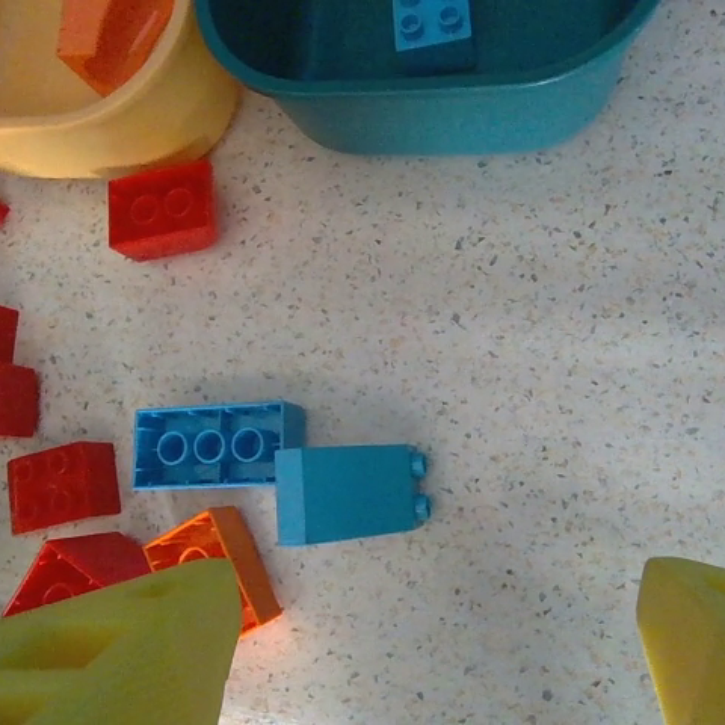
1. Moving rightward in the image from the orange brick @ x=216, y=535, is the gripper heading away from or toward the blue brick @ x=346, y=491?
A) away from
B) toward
B)
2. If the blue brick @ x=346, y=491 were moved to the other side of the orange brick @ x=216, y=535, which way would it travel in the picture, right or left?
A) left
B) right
A)
